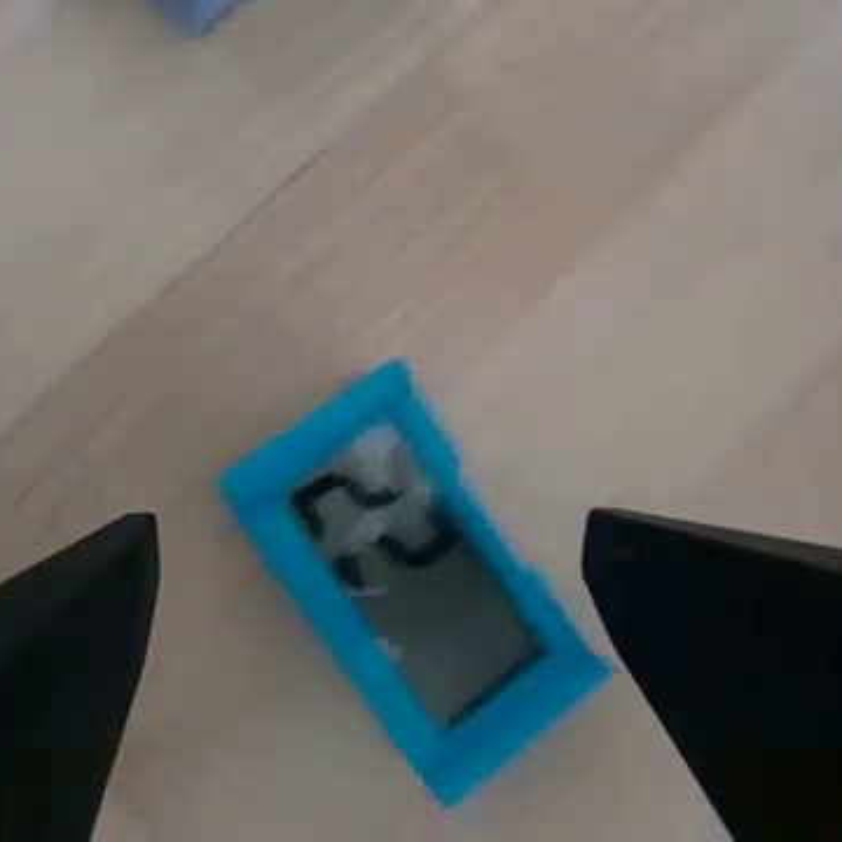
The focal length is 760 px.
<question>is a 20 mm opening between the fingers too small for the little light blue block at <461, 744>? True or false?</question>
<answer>True</answer>
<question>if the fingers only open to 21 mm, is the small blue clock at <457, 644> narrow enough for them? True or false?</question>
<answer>False</answer>
